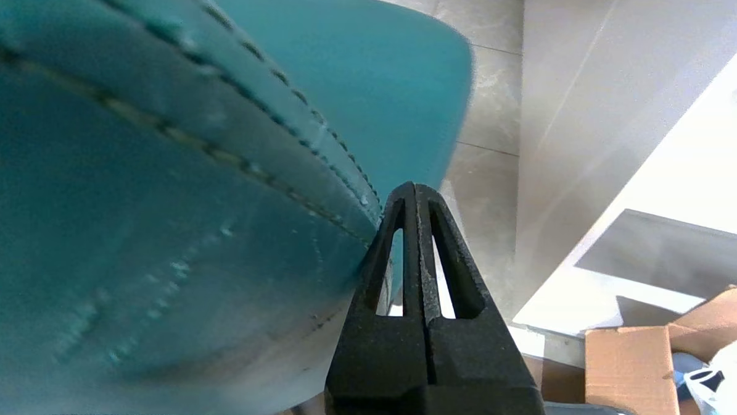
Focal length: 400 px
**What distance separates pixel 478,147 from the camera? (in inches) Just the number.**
47.2

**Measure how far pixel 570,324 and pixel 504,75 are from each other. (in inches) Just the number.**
41.2

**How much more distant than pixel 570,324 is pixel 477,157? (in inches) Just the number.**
18.4

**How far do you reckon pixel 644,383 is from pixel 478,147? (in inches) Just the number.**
30.0

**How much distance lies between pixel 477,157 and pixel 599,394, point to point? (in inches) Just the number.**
28.0

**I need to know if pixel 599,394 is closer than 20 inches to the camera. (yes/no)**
no

